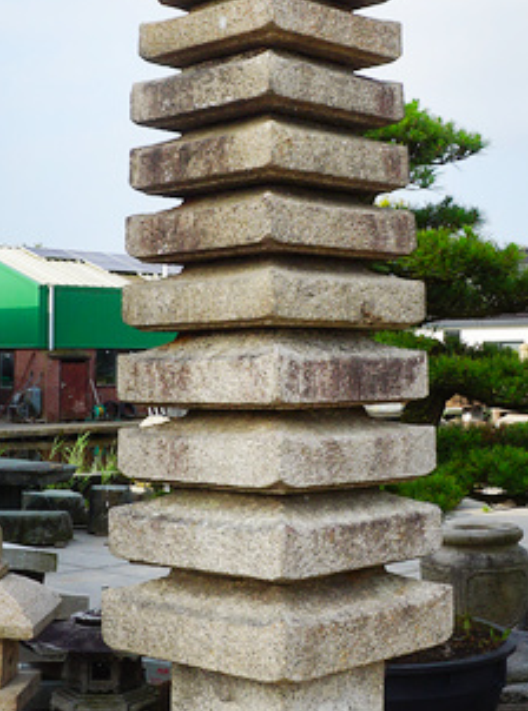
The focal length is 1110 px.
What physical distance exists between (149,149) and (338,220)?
0.70 metres

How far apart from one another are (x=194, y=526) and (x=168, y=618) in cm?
29

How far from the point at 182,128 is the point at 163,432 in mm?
999

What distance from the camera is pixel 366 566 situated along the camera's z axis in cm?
340

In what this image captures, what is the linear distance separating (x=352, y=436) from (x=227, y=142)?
968 millimetres

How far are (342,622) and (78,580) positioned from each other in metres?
9.41

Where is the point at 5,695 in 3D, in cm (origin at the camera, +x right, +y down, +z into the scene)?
(-103, 136, 449)

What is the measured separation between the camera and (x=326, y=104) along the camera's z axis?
3443 mm

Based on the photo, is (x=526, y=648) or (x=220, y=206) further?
(x=526, y=648)

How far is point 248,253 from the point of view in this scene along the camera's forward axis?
3.40 m

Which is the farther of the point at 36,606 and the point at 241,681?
the point at 36,606

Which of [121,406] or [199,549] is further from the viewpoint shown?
[121,406]

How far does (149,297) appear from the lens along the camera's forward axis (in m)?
3.64

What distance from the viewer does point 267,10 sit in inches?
130

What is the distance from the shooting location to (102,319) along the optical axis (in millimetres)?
25780

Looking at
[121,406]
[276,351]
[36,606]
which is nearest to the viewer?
[276,351]

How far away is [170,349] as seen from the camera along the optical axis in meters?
3.60

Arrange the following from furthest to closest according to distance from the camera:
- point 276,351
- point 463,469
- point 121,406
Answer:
1. point 121,406
2. point 463,469
3. point 276,351

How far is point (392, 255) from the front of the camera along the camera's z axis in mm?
3642

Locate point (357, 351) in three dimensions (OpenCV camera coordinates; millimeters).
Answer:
(294, -12, 3499)

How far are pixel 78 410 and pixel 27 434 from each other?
24.0 feet

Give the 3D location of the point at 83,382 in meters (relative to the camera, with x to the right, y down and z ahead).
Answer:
(-4.19, 0.62, 25.89)

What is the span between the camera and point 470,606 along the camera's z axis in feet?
23.9
